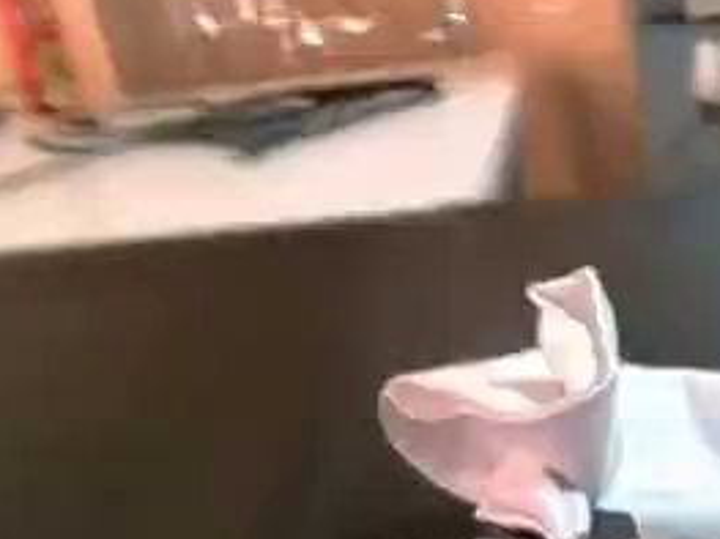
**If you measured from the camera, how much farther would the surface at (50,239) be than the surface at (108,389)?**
Something like 0.253 m.

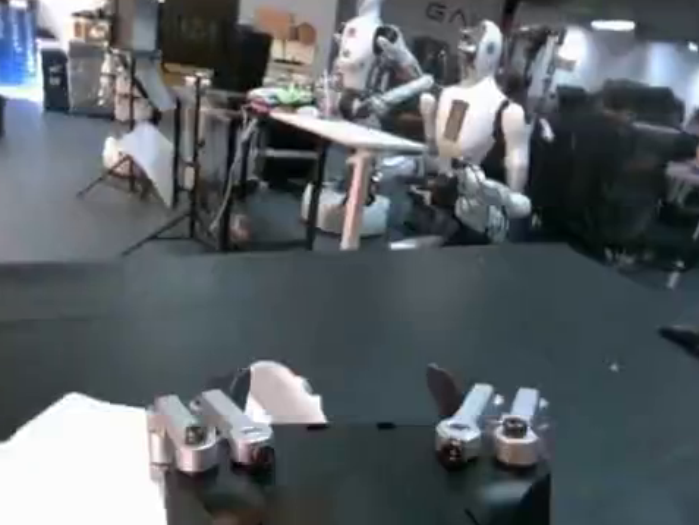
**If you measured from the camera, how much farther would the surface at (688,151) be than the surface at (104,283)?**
Something like 2.627 m.

